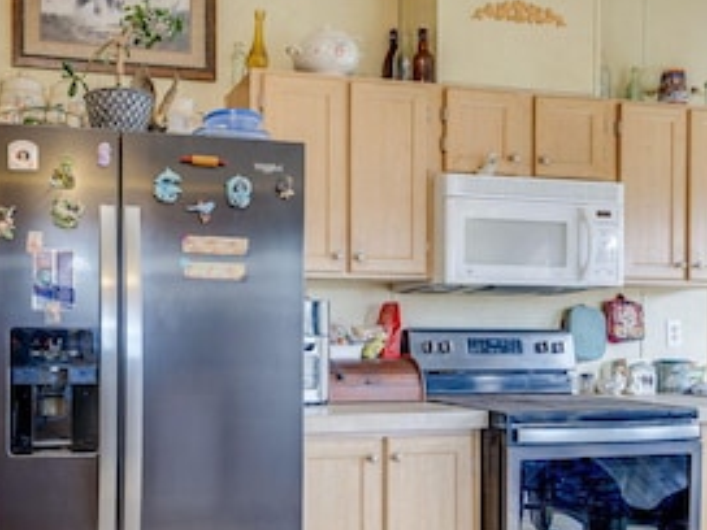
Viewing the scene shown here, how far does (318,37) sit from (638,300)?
2.02 metres

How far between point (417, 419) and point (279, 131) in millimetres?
1179

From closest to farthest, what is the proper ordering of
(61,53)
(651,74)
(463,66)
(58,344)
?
(58,344), (61,53), (463,66), (651,74)

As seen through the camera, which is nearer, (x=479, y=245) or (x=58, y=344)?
(x=58, y=344)

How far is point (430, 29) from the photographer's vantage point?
3420 mm

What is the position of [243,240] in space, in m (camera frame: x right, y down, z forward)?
(-0.33, -0.07, 2.22)

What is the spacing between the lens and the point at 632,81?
399cm

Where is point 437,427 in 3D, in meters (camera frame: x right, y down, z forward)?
(0.28, 0.58, 2.80)

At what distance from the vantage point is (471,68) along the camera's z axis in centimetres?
344

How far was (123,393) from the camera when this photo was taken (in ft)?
6.55

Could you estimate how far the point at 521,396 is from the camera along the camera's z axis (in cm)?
339

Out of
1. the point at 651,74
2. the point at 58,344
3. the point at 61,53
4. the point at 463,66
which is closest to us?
the point at 58,344

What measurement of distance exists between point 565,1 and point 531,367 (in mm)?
1571

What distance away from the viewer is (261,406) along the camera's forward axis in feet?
7.25

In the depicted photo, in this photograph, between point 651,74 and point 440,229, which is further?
point 651,74

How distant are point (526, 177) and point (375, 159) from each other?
66cm

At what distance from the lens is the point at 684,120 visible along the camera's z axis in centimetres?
381

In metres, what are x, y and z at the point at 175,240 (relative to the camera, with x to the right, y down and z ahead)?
(-0.51, -0.07, 2.13)

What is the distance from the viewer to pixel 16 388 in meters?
1.90

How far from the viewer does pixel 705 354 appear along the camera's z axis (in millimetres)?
4212

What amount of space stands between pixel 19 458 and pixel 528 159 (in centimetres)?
240

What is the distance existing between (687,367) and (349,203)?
189 centimetres

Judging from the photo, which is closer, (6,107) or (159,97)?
(6,107)
